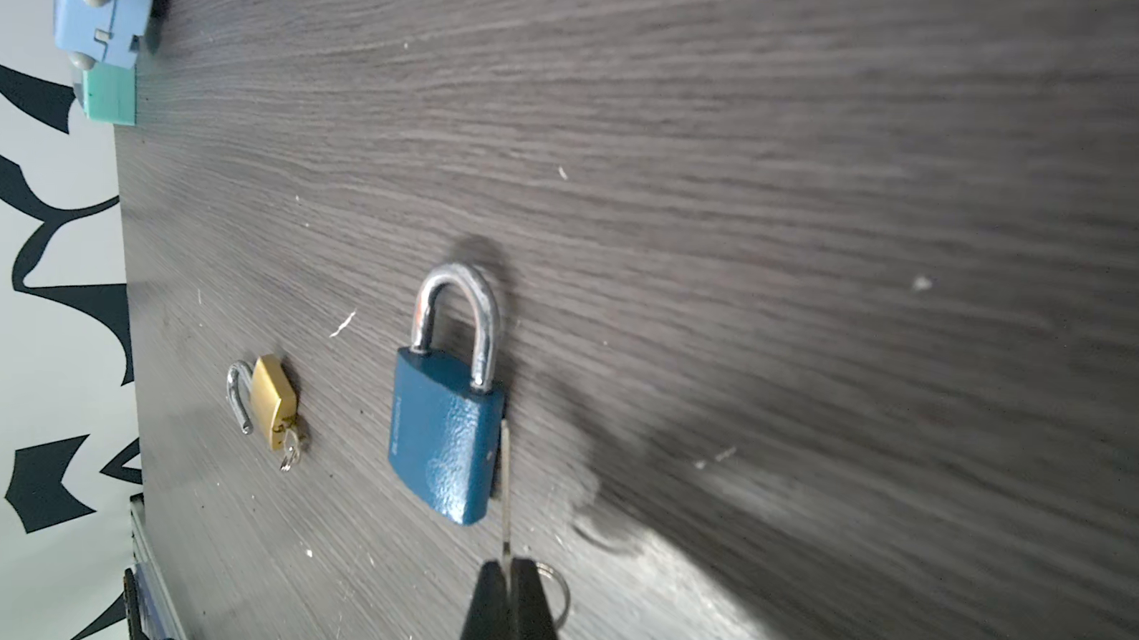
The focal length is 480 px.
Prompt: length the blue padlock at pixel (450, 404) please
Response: 2.5 inches.

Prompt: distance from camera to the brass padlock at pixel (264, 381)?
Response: That's 8.6 inches.

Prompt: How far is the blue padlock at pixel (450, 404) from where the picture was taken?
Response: Around 4.8 inches.

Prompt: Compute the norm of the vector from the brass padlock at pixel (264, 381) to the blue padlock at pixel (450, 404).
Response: Looks like 5.4 inches.

